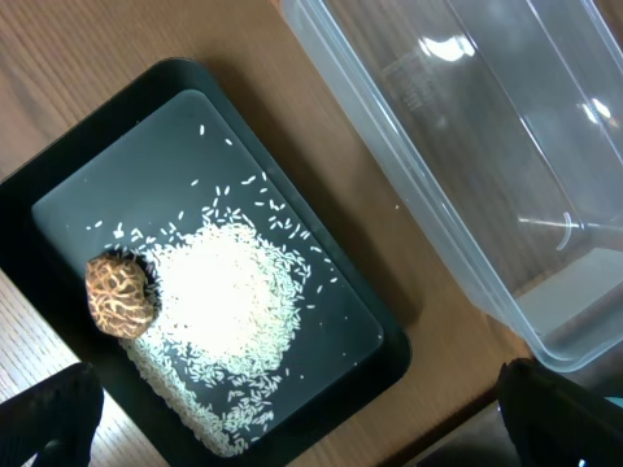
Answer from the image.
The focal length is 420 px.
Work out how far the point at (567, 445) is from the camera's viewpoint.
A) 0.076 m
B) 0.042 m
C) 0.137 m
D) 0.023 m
A
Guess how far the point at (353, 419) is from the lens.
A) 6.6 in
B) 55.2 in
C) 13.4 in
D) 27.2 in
C
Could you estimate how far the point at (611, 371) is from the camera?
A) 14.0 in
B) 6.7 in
A
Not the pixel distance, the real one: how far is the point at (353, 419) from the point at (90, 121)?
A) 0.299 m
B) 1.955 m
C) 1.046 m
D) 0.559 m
A
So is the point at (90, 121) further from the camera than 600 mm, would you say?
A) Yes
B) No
B
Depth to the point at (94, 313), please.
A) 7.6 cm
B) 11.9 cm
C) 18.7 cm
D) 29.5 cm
D
